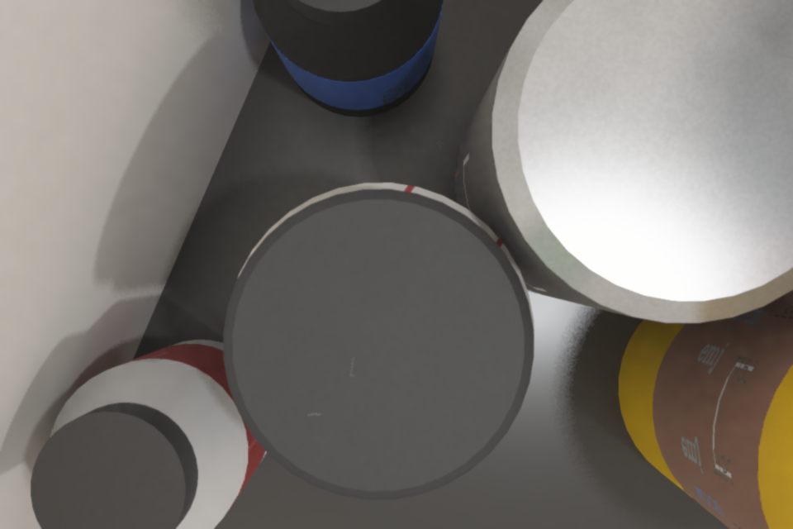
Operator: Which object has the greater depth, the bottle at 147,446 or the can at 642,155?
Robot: The bottle.
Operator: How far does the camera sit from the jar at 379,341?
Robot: Roughly 186mm.
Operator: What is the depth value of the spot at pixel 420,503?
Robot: Roughly 298mm.
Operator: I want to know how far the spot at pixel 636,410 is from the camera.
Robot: Roughly 276mm.
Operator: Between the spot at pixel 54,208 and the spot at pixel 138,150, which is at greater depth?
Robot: The spot at pixel 138,150.
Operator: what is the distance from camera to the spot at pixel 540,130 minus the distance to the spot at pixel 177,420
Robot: Roughly -42mm.
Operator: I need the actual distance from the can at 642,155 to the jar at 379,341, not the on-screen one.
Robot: Roughly 56mm.
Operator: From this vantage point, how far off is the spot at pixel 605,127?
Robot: Roughly 175mm.
